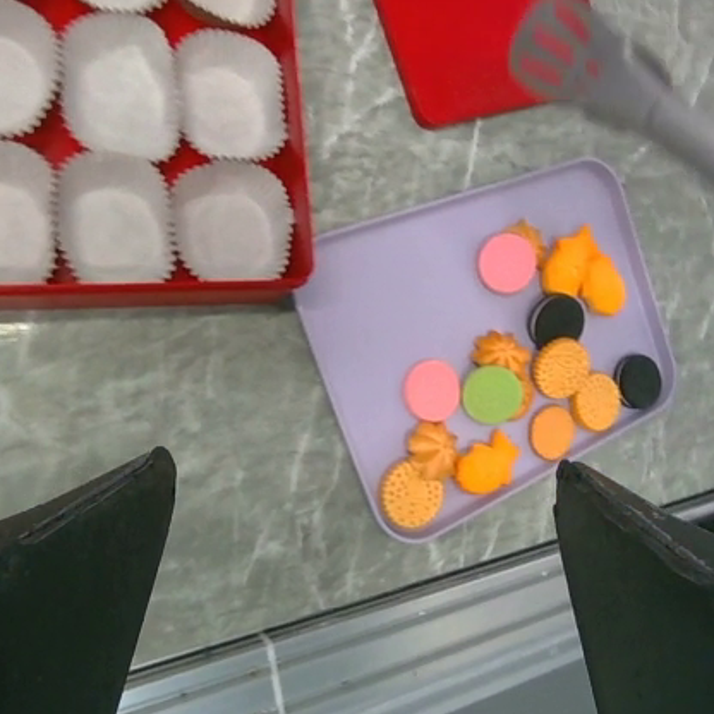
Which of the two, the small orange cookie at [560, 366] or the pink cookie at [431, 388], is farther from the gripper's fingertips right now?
small orange cookie
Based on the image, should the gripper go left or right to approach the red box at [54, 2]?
left
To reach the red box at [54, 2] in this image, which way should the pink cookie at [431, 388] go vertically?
up
